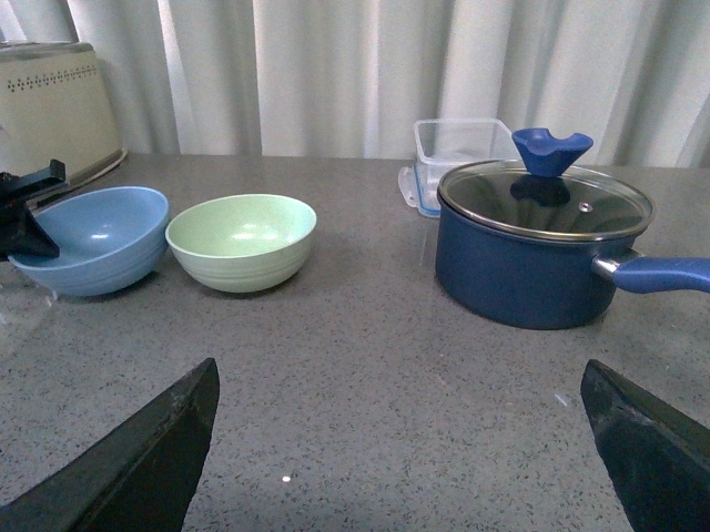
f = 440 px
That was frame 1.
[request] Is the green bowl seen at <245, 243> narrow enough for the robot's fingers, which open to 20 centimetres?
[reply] yep
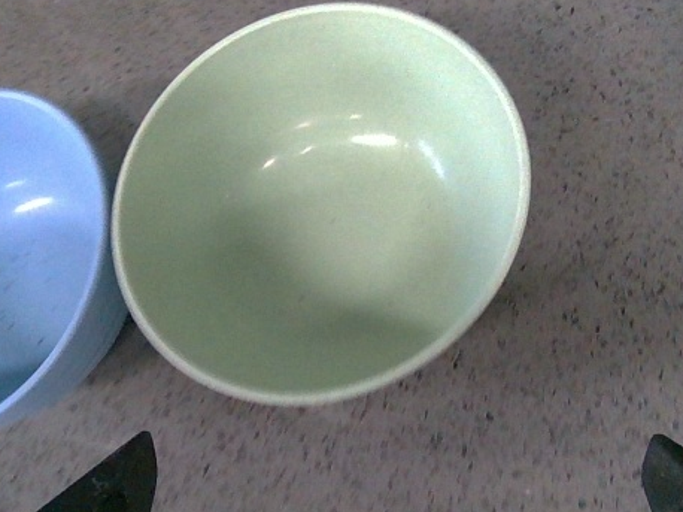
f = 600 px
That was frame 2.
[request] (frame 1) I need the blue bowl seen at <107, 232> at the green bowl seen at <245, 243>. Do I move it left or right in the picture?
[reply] right
